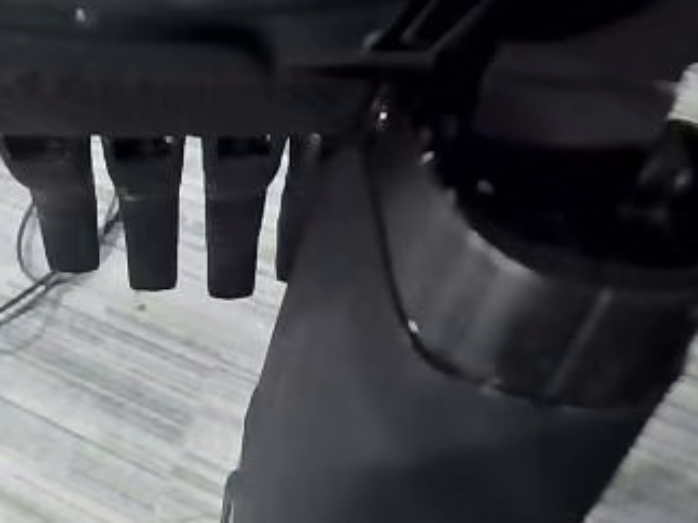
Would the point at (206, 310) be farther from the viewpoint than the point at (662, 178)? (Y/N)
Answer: Y
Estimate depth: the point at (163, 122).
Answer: 6.9 cm
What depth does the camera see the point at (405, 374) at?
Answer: 6.8 cm
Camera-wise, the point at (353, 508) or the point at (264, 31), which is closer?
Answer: the point at (264, 31)
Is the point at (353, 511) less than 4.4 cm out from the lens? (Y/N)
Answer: N
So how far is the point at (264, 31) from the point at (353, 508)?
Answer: 5.9 cm
